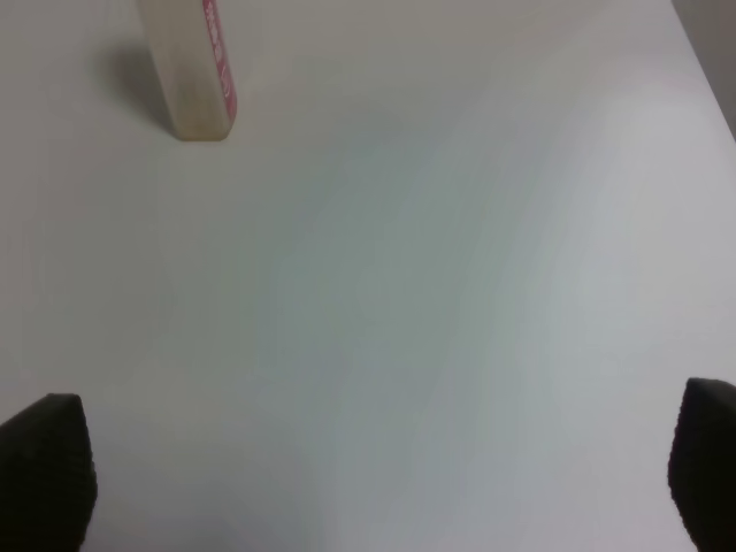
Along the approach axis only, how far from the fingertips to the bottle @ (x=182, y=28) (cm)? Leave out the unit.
35

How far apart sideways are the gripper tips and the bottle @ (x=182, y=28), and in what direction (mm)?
114 to the left

